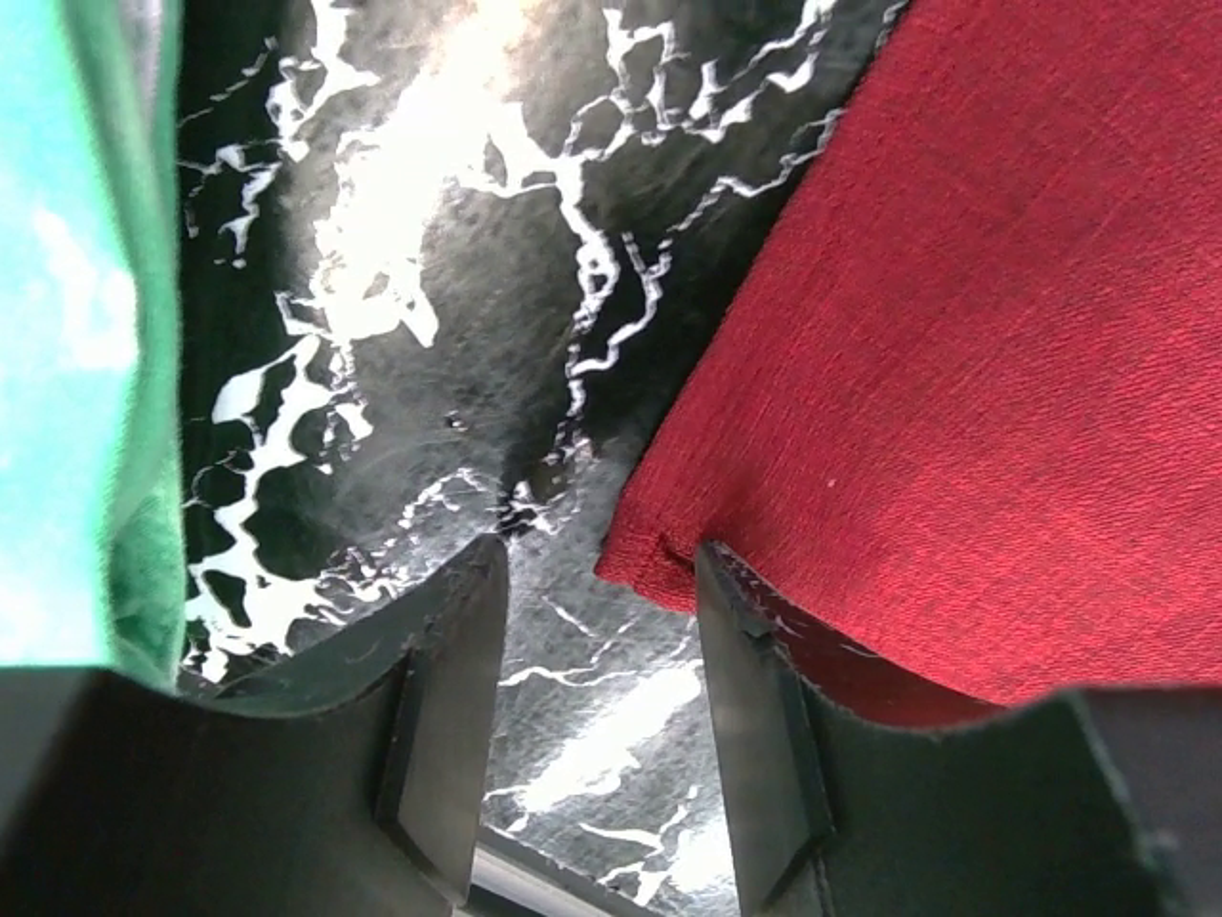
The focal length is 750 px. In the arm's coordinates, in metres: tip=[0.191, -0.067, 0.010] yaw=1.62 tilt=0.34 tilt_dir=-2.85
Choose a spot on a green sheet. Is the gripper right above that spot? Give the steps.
Green sheet: at (77, 325)
Going straight down, the gripper lands at: (606, 551)
Error right in the picture ~ -0.073 m
Error up in the picture ~ 0.055 m
Picture right, in the arm's axes = (cos(yaw), sin(yaw)) = (cos(1.62), sin(1.62)) = (-0.049, 0.999)
Picture up, in the arm's axes = (-sin(yaw), cos(yaw)) = (-0.999, -0.049)
Move = error right * picture right + error up * picture up = -0.073 * (-0.049, 0.999) + 0.055 * (-0.999, -0.049) = (-0.051, -0.076) m
Target = tip + move = (0.191, -0.067) + (-0.051, -0.076) = (0.140, -0.143) m
Distance to move = sqrt((-0.051)**2 + (-0.076)**2) = 0.092 m
Lined up (within 0.02 m)? 0.092 >= 0.02, so no
